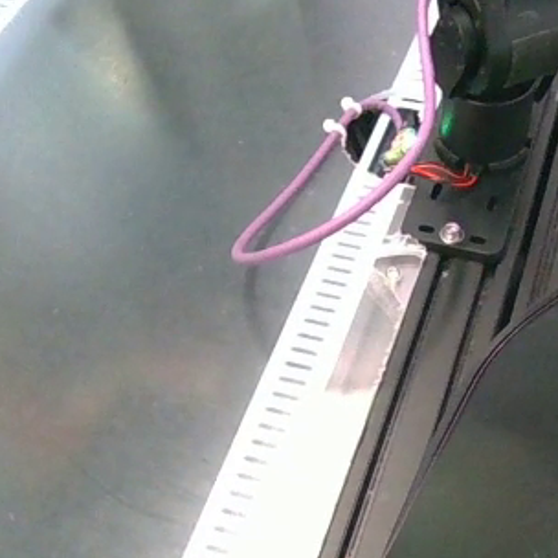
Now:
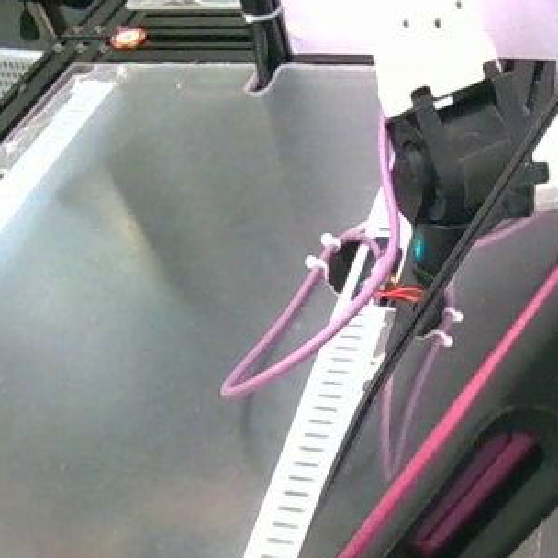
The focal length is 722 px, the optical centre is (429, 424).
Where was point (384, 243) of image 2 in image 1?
[408, 114]
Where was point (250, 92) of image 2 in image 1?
out of view
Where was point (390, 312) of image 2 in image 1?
[408, 190]
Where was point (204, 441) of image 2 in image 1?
[205, 302]
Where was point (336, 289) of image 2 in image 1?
[353, 158]
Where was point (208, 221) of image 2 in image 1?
[219, 66]
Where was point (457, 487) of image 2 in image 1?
moved
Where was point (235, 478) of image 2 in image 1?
[236, 343]
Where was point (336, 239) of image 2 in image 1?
[357, 104]
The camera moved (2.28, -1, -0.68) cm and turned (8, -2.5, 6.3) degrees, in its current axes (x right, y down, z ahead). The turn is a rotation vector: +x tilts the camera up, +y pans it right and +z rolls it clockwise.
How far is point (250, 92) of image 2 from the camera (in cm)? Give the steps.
Same point in image 1: out of view, so can't triangulate
Depth by eye ≈ 73.3 cm
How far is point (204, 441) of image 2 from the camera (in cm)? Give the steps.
Same point in image 1: (205, 302)
Lens distortion: small
Without the rotation = (205, 302) rotated by (-8, 2.5, -6.3) degrees = (235, 428)
Parallax in x = 235 − 204 = 31 px
Pixels from centre = 235 − 429 = -194 px
Depth = (focal length × move right − pixels from centre × move ahead) / parallax = (722 × 2.28 − (-194) × (-0.68)) / 31 = (1646.16 − 131.92) / 31 = 1514.24 / 31 = 48.8 cm
